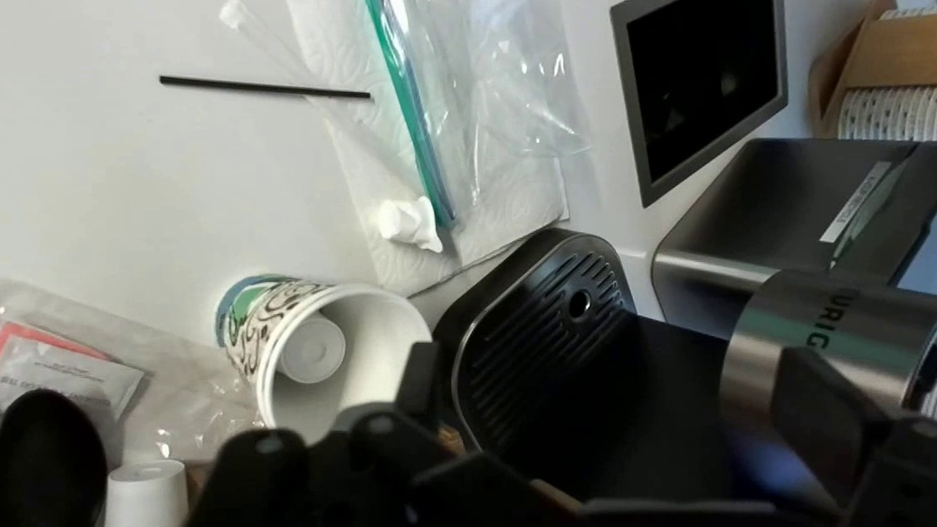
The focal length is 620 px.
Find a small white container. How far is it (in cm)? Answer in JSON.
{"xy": [404, 223], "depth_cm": 42.9}
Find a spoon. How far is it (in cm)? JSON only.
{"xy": [41, 484], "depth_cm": 29.9}
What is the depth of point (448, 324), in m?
0.46
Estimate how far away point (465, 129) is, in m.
0.44
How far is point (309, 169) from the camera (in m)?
0.38
